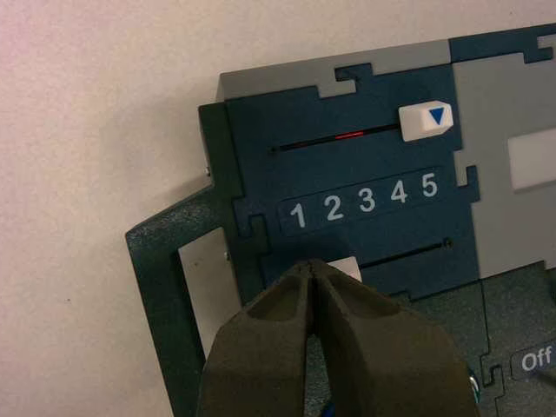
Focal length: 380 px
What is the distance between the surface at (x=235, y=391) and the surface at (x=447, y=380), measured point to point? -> 0.039 meters
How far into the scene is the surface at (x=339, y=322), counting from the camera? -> 0.093 meters
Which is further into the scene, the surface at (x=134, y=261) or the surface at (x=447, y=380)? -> The surface at (x=134, y=261)
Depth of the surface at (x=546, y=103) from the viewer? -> 0.171 meters
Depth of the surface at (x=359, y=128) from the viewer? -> 0.154 meters
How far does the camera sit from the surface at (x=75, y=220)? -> 0.216 meters
